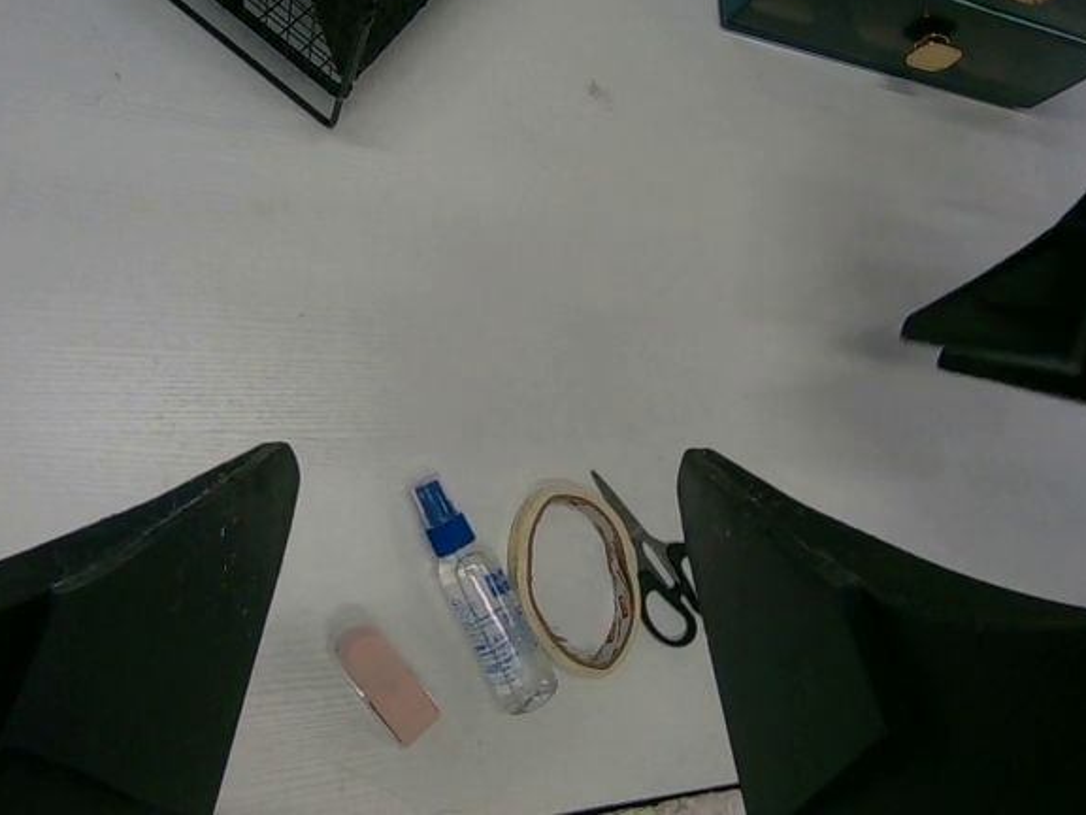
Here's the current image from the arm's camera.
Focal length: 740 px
### After a quarter turn clockwise, is the tape roll above or below the pink eraser?
below

### Which of the tape roll or the pink eraser leaves more empty space between itself and the bottom of the image?
the tape roll

### Which one would leave less free room on a small plate if set down on it, the tape roll or the pink eraser?
the tape roll

### If one person said the pink eraser is left of the tape roll and another said the tape roll is left of the pink eraser, which claim would be right, the second claim or the first claim?
the first claim

### Scanning this photo from top to bottom, which do you reach first, the pink eraser or the tape roll?
the tape roll

### Two boxes are each made to snugly fit one item, the pink eraser or the tape roll. Which box is made for the tape roll, the bigger box or the smaller box?
the bigger box

